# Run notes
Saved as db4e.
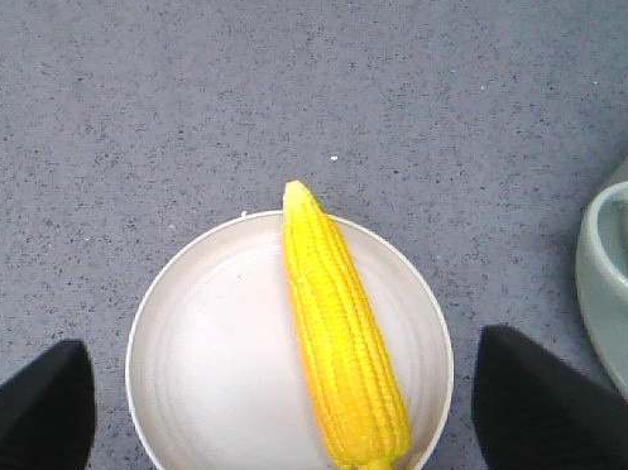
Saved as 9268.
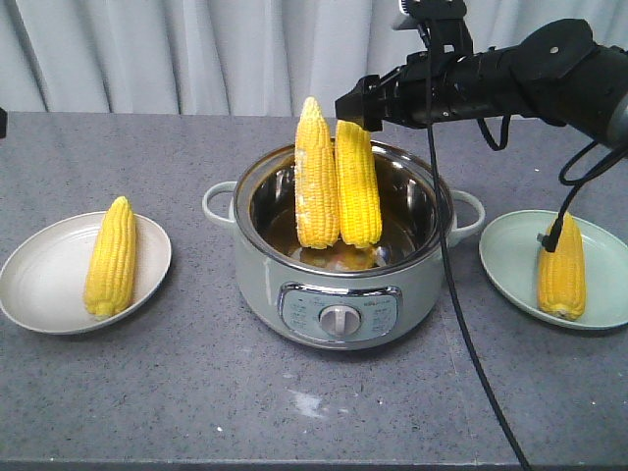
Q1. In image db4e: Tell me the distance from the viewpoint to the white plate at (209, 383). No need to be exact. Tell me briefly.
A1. About 388 millimeters from the camera.

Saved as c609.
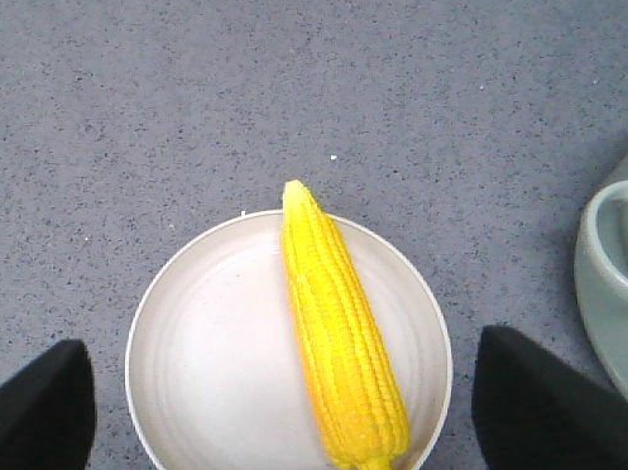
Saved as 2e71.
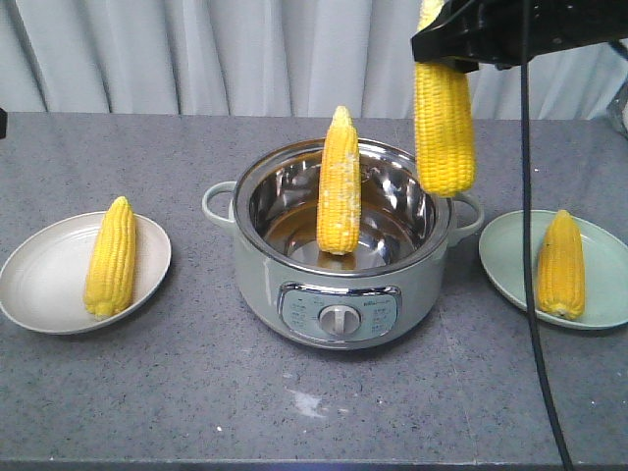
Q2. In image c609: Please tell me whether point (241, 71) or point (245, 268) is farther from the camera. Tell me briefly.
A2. Farther: point (241, 71)

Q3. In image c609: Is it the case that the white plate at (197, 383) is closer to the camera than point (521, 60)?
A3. yes

